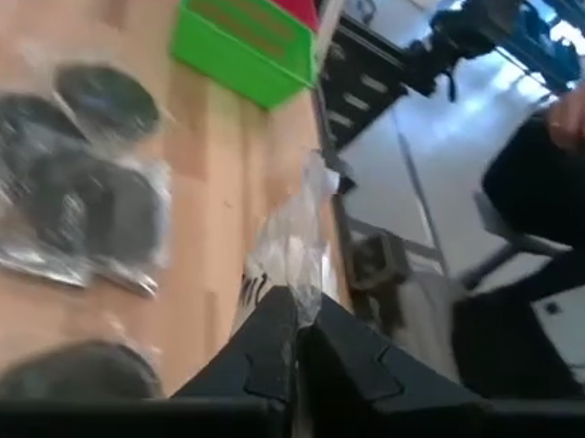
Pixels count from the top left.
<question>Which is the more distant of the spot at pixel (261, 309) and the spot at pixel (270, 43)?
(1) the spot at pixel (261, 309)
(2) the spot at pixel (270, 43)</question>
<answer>2</answer>
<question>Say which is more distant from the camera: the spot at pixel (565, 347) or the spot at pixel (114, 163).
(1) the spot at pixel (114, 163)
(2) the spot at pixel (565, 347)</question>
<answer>2</answer>
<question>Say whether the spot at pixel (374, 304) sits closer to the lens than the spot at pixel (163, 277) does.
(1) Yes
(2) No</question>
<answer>2</answer>
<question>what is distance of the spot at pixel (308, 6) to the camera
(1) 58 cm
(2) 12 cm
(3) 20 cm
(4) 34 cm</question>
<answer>1</answer>
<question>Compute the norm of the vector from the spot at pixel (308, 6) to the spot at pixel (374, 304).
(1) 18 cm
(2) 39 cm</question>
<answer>2</answer>
